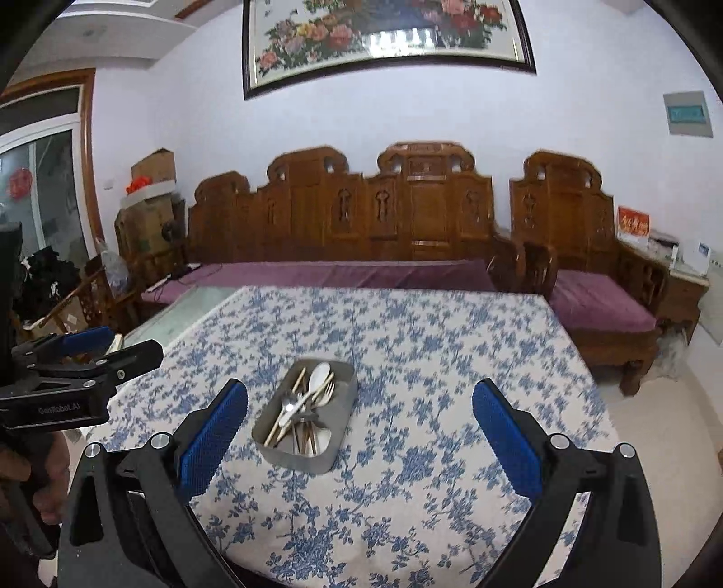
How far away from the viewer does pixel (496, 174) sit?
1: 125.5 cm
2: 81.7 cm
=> 1
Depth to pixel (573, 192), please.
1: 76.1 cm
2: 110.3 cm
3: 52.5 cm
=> 2
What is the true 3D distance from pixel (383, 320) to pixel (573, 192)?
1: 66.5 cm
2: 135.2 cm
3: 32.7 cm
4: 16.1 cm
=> 2
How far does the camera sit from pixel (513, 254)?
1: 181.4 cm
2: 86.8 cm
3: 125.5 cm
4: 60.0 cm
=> 2
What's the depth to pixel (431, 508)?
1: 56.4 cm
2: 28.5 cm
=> 2
